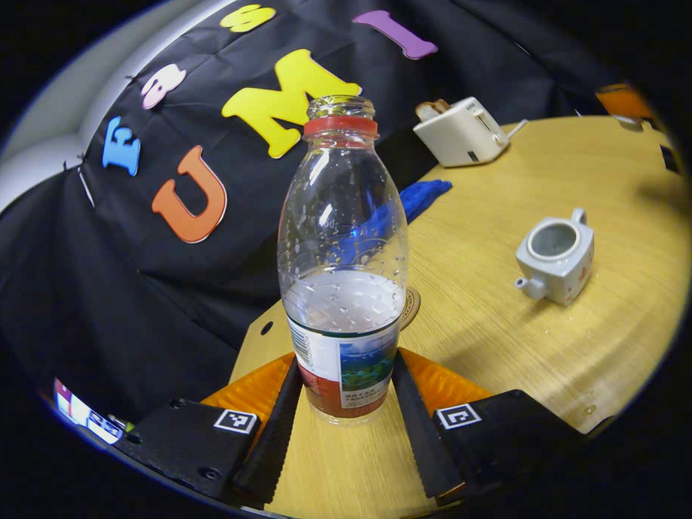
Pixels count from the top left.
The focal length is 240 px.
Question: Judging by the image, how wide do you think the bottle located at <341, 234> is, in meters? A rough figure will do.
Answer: Around 0.06 meters.

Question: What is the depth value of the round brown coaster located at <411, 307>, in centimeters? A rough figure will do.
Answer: Around 31 centimeters.

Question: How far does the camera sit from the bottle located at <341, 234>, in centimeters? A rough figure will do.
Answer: Around 9 centimeters.

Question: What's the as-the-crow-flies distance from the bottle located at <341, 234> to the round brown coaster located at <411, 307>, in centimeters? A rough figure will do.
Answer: Around 25 centimeters.

